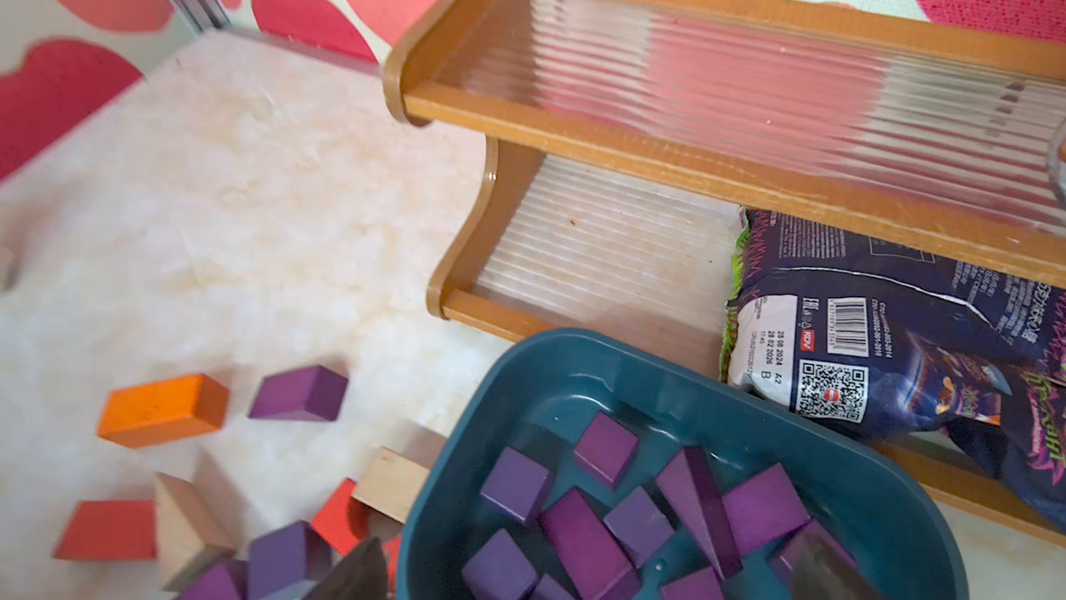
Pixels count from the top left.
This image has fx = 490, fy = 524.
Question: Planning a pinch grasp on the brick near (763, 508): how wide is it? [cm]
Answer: 3.9

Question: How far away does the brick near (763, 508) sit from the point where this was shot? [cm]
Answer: 26.7

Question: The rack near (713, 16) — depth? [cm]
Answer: 29.0

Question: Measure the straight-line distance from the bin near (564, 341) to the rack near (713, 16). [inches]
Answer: 7.8

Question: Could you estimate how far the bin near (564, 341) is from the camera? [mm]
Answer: 288

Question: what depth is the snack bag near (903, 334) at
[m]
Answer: 0.258

